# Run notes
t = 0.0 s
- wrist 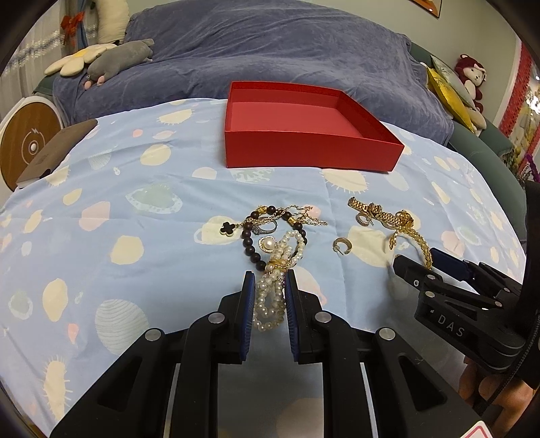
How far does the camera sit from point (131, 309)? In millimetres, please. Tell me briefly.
I'd say 125mm.

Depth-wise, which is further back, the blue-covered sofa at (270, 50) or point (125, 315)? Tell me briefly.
The farther one is the blue-covered sofa at (270, 50).

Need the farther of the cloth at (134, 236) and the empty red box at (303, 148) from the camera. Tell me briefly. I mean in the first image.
The empty red box is further.

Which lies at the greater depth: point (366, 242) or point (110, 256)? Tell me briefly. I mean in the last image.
Point (366, 242), it's more distant.

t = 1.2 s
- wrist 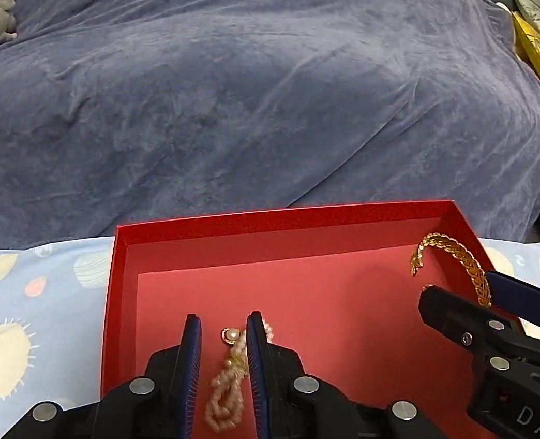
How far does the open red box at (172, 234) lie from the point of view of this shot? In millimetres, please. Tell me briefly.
Close to 187mm.

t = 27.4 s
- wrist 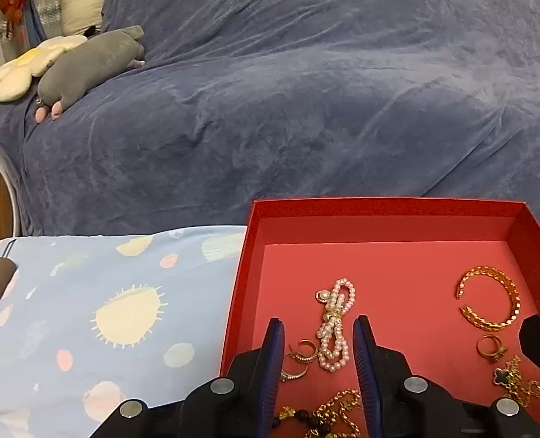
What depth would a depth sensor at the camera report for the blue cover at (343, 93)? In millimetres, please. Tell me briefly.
I'd say 592mm.

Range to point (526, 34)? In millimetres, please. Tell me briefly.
Roughly 674mm.

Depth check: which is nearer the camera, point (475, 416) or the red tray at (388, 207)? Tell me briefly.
Point (475, 416) is nearer the lens.

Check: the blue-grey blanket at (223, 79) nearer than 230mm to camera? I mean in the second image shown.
nope

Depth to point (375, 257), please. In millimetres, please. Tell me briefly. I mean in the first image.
Approximately 181mm.

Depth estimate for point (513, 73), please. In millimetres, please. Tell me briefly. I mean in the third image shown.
It's 636mm away.

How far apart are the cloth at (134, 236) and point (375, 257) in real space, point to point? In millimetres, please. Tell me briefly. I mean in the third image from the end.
About 227mm apart.

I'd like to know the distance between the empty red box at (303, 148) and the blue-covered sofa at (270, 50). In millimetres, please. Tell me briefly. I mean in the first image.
About 1040mm, straight-line.

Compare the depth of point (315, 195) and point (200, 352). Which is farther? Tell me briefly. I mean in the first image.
Farther: point (315, 195)

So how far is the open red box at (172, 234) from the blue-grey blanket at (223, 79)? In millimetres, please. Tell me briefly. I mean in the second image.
Straight line: 440mm.

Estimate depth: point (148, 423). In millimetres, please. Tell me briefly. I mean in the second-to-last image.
Looks like 59mm.

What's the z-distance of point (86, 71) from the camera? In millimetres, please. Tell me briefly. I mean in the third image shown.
It's 785mm away.

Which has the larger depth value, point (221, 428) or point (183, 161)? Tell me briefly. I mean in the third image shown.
Point (183, 161) sits farther back.

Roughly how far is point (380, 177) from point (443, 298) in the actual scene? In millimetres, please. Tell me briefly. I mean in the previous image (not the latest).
Best guess: 586mm.

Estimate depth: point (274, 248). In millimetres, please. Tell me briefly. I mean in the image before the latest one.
Close to 214mm.

